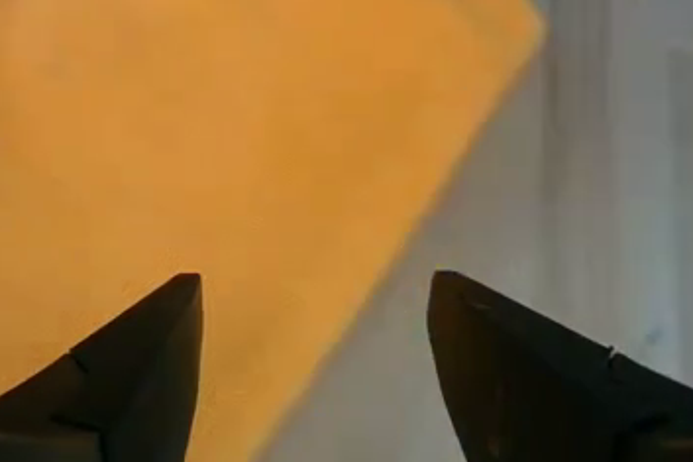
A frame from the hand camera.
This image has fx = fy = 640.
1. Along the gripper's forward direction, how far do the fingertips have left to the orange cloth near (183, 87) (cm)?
About 9.9 centimeters.
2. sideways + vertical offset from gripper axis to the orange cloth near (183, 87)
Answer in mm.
You'd move 32 millimeters left and 21 millimeters up.
